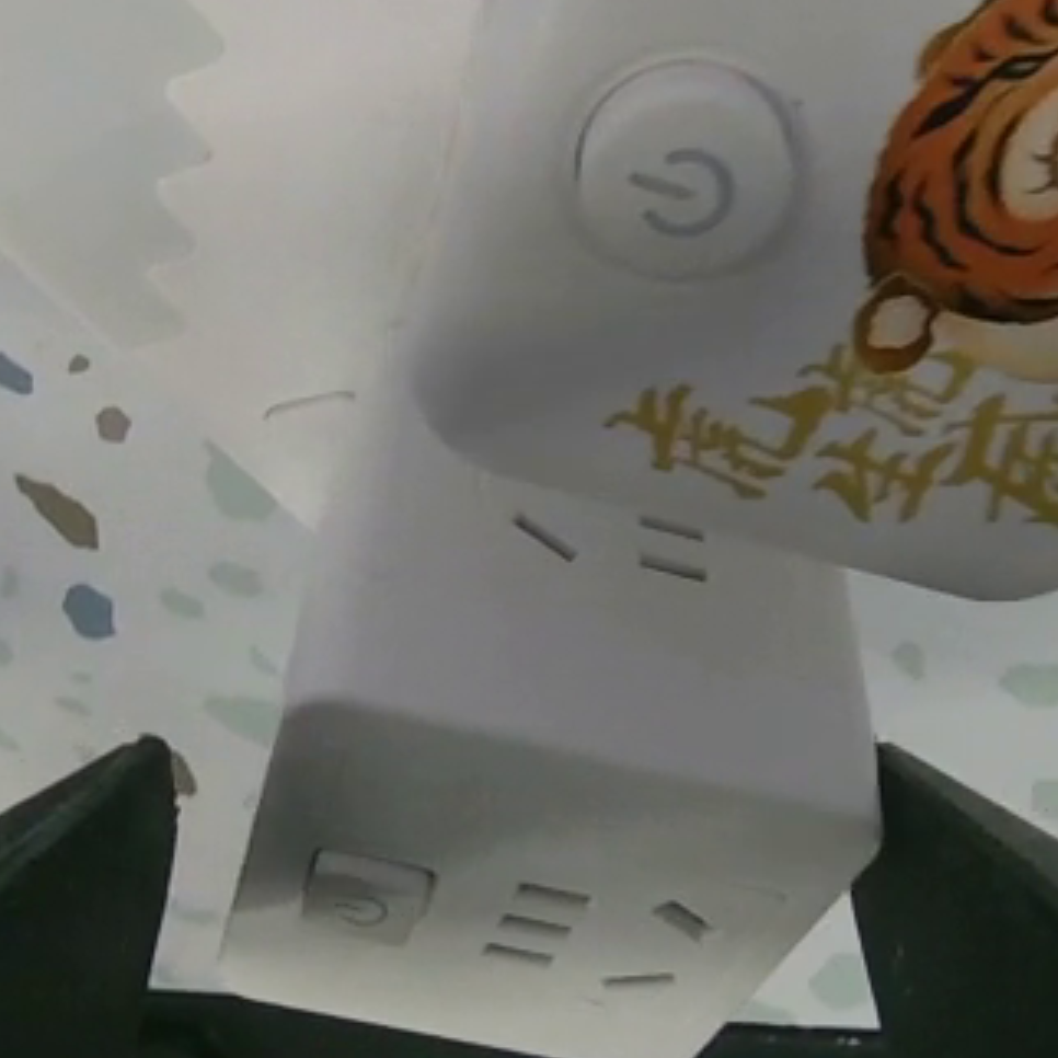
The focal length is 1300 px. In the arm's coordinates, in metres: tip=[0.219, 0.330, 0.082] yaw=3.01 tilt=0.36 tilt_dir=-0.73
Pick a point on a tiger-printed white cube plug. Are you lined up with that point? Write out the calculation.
Tiger-printed white cube plug: at (921, 175)
Spot straight below the gripper: (507, 777)
Error right in the image ~ 0.034 m
Error up in the image ~ 0.080 m
Image right, in the arm's axes = (cos(yaw), sin(yaw)) = (cos(3.01), sin(3.01)) = (-0.991, 0.131)
Image up, in the arm's axes = (-sin(yaw), cos(yaw)) = (-0.131, -0.991)
Move = error right * image right + error up * image up = 0.034 * (-0.991, 0.131) + 0.080 * (-0.131, -0.991) = (-0.044, -0.075) m
Target = tip + move = (0.219, 0.330) + (-0.044, -0.075) = (0.175, 0.255) m
Distance to move = sqrt((-0.044)**2 + (-0.075)**2) = 0.087 m
Lined up (within 0.02 m)? 0.087 >= 0.02, so no
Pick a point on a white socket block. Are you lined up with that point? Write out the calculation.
White socket block: at (560, 767)
Spot straight below the gripper: (507, 777)
Error right in the image ~ 0.011 m
Error up in the image ~ 0.022 m
Image right, in the arm's axes = (cos(yaw), sin(yaw)) = (cos(3.01), sin(3.01)) = (-0.991, 0.131)
Image up, in the arm's axes = (-sin(yaw), cos(yaw)) = (-0.131, -0.991)
Move = error right * image right + error up * image up = 0.011 * (-0.991, 0.131) + 0.022 * (-0.131, -0.991) = (-0.014, -0.020) m
Target = tip + move = (0.219, 0.330) + (-0.014, -0.020) = (0.205, 0.310) m
Distance to move = sqrt((-0.014)**2 + (-0.020)**2) = 0.024 m
Lined up (within 0.02 m)? 0.024 >= 0.02, so no
